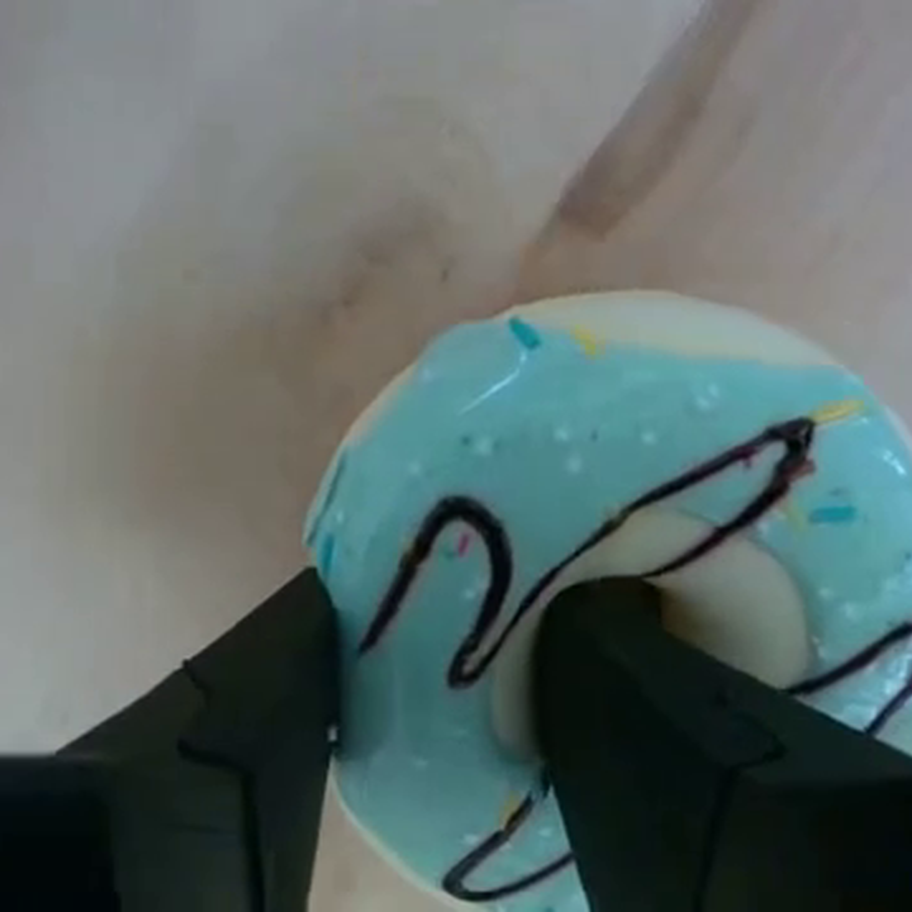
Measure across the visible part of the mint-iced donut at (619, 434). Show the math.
Physical size ≈ 6.9 cm
Opposite edges: (345, 701), (906, 434)
Size in pixels = √((906 − 345)² + (701 − 434)²) = 621 px
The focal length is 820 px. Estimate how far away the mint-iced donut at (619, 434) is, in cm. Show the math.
Depth = focal length × physical size / size in pixels = 820 × 6.9 / 621 = 9.1 cm
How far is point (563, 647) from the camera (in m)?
0.088
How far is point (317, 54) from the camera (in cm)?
9.7
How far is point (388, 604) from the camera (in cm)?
9.1
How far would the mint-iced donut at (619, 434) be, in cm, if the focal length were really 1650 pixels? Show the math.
Depth = focal length × physical size / size in pixels = 1650 × 6.9 / 621 = 18.3 cm
